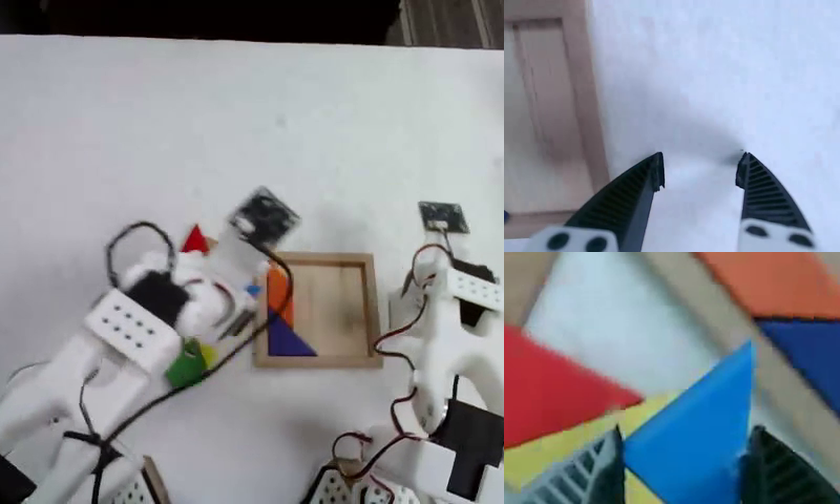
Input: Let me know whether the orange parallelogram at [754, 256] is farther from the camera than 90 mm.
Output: yes
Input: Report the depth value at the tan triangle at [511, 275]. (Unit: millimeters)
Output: It's about 184 mm away.
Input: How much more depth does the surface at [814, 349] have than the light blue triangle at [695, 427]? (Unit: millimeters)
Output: by 62 mm
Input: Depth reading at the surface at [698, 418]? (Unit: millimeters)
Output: Approximately 114 mm.
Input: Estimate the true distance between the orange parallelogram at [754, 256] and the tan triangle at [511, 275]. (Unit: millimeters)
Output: Roughly 76 mm in a straight line.
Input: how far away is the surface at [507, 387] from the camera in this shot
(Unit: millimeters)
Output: Roughly 182 mm.
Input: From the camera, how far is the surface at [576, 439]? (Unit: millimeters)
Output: Estimated at 181 mm.
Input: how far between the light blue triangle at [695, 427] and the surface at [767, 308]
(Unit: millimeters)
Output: About 73 mm.
